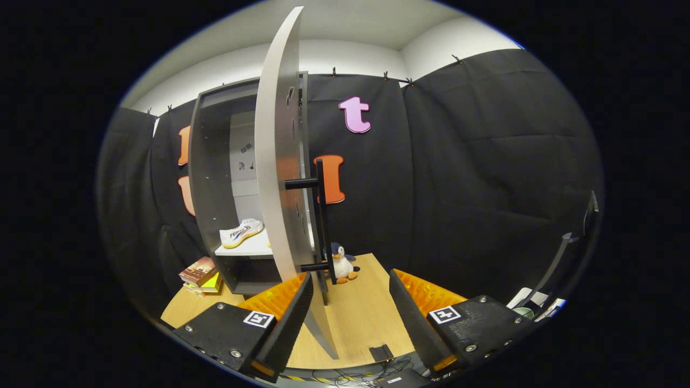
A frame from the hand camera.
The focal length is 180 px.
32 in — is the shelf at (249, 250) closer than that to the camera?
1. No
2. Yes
2. Yes
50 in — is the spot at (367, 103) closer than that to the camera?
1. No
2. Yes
2. Yes
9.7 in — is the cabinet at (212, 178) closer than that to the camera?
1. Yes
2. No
2. No
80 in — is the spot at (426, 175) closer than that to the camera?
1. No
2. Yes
2. Yes
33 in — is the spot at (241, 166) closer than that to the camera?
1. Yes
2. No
1. Yes
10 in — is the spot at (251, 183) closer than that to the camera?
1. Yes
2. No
2. No
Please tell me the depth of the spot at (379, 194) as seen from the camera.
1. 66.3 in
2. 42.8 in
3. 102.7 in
2. 42.8 in
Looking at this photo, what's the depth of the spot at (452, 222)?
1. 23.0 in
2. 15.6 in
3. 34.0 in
3. 34.0 in
